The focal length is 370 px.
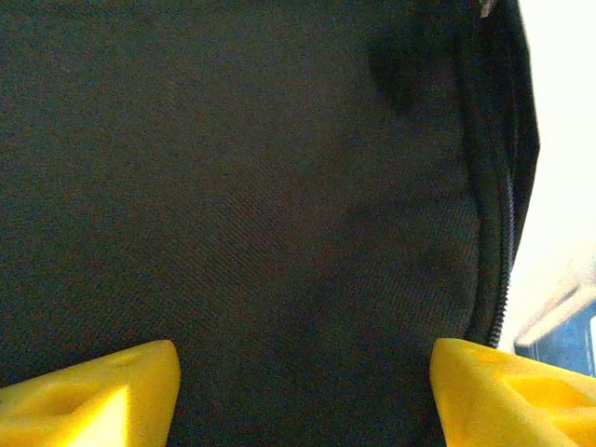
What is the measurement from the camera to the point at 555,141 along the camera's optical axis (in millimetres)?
303

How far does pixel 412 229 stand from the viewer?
12.6cm

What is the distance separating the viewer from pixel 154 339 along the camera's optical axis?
97 millimetres

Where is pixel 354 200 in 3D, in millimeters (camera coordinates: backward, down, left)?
(-128, -7, -19)

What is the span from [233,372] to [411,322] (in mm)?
55

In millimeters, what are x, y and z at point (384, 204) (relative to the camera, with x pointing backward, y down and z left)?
(-129, -6, -30)

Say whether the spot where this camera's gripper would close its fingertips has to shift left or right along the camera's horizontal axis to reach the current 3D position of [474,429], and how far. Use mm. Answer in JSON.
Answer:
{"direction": "right", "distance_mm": 33}

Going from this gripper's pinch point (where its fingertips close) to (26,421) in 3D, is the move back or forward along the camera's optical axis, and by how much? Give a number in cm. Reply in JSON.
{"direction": "back", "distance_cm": 3.5}

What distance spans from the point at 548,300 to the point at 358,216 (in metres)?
0.239

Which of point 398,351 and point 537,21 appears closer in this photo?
point 398,351

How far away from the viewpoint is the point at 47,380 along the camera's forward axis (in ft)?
0.234

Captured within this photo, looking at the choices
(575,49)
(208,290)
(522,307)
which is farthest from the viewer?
(575,49)

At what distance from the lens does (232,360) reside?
0.333ft

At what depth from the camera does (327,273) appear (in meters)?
0.116

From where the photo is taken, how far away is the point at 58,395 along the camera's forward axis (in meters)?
0.070

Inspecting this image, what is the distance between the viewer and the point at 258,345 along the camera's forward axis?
0.343 feet

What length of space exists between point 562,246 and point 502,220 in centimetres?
22.5

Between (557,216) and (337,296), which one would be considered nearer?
(337,296)

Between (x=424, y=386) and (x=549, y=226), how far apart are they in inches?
9.75

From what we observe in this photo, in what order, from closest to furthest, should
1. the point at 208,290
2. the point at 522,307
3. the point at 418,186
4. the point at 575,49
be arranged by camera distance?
the point at 208,290 → the point at 418,186 → the point at 522,307 → the point at 575,49

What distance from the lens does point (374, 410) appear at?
0.345ft

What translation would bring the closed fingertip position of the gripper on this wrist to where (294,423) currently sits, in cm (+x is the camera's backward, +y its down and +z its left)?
(-0.8, 2.2, 0.3)

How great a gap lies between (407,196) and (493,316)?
4.8cm

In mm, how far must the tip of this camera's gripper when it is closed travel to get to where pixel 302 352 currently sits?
14

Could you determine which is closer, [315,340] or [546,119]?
[315,340]

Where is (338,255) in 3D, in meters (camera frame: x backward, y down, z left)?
(-0.119, 0.011, -0.013)
